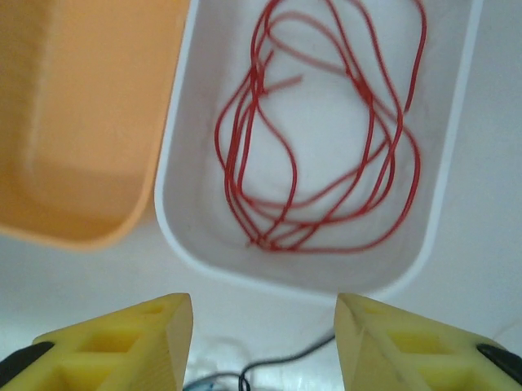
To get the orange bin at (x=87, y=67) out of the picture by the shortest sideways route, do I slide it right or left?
left
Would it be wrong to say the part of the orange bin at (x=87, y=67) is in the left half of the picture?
no
